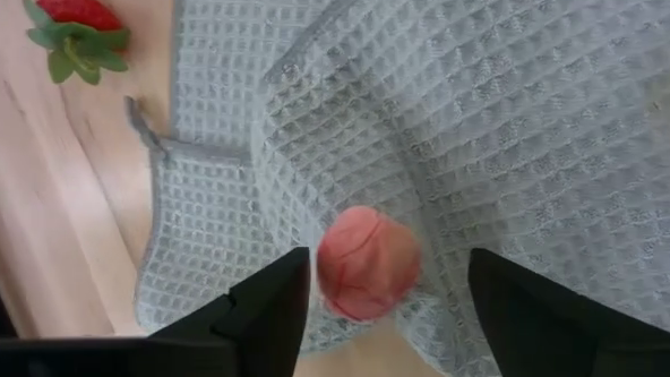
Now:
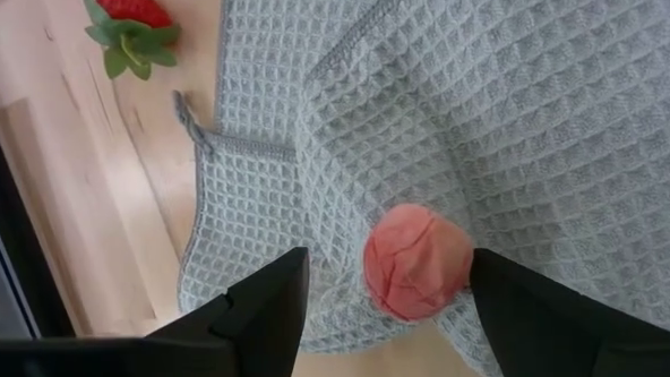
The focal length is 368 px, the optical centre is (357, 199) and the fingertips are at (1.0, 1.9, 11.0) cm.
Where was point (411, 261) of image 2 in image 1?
[359, 263]
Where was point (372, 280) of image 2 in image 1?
[325, 282]
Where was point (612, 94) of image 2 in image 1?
[548, 97]
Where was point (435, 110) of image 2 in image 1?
[387, 113]
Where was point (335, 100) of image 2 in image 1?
[289, 104]
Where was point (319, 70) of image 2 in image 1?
[273, 75]
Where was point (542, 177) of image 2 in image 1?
[488, 176]
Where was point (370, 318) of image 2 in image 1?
[326, 320]
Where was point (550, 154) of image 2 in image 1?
[493, 154]
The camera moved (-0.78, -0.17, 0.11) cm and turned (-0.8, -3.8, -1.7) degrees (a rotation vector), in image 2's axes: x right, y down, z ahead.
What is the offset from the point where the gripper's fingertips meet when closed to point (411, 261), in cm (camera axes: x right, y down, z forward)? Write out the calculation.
Match in image 1: (359, 263)
Lens distortion: small
Corrected for the turn = (359, 263) rotated by (0.8, 3.8, 1.7) degrees = (382, 258)
Shift in x = 382 − 411 = -29 px
Pixels from centre = 382 − 357 = 25 px
Depth = (focal length × move right − pixels from centre × move ahead) ÷ shift = (368 × (-0.78) − 25 × 0.11) ÷ (-29) = (-287.04 − 2.75) ÷ (-29) = -289.79 ÷ (-29) = 10.0 cm
Right of the camera = (x − centre x) × depth ÷ focal length = (411 − 357) × 10.0 ÷ 368 = 1.5 cm
Down from the camera = (y − centre y) × depth ÷ focal length = (261 − 199) × 10.0 ÷ 368 = 1.7 cm
From the fingertips = (right, down, depth) − fingertips = (1.5, 1.7, 10.0) − (1.0, 1.9, 11.0) = (0.5, -0.2, -1.0) cm
Would the fingertips close on that exact spot? yes
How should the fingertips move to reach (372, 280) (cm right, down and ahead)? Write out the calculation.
Match in image 1: (325, 282)
Lens distortion: small
Corrected for the turn = (325, 282) rotated by (0.8, 3.8, 1.7) degrees = (347, 276)
Shift in x = 347 − 372 = -25 px
Pixels from centre = 347 − 357 = -10 px
Depth = (focal length × move right − pixels from centre × move ahead) ÷ shift = (368 × (-0.78) − (-10) × 0.11) ÷ (-25) = (-287.04 − (-1.1)) ÷ (-25) = -285.94 ÷ (-25) = 11.4 cm
Right of the camera = (x − centre x) × depth ÷ focal length = (372 − 357) × 11.4 ÷ 368 = 0.5 cm
Down from the camera = (y − centre y) × depth ÷ focal length = (280 − 199) × 11.4 ÷ 368 = 2.5 cm
From the fingertips = (right, down, depth) − fingertips = (0.5, 2.5, 11.4) − (1.0, 1.9, 11.0) = (-0.5, 0.6, 0.4) cm
Would the fingertips close on that exact spot? yes
